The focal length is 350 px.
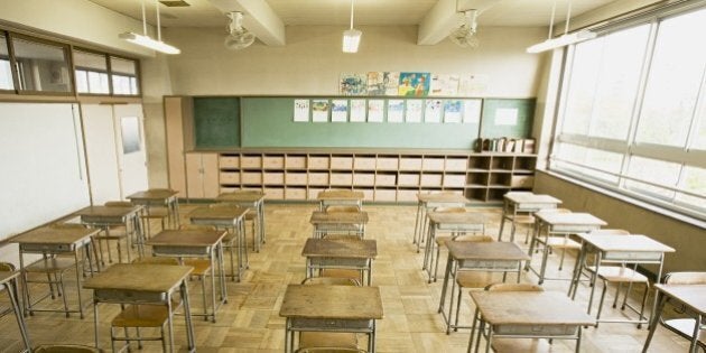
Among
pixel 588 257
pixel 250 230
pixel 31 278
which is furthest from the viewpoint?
pixel 250 230

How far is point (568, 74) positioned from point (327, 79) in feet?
14.8

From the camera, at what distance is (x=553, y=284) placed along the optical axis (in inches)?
162

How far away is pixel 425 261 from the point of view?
4.38 m

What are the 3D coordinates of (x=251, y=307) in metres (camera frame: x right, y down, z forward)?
(-1.02, 1.31, 3.47)

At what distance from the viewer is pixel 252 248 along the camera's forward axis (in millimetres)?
4949

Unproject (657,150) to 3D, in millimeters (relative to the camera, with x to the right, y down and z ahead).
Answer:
(3898, -330, 4434)

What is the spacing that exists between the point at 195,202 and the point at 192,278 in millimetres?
3464

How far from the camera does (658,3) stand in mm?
4336

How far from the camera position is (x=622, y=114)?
506cm

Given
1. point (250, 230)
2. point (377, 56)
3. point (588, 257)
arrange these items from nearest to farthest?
point (588, 257), point (250, 230), point (377, 56)

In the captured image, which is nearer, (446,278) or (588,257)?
(446,278)

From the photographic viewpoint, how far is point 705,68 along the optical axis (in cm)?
391

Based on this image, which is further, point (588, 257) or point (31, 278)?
point (588, 257)

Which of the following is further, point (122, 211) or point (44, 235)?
point (122, 211)

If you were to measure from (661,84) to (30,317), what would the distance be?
7.56 meters

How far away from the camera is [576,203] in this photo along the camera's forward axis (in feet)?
18.3

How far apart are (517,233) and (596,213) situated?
3.85ft

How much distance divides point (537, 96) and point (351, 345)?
6.54m

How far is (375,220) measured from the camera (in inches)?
248

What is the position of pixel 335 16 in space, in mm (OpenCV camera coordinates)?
(-306, -2827, 6105)

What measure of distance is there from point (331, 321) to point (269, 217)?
4.49m

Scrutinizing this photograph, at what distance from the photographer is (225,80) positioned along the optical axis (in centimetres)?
690
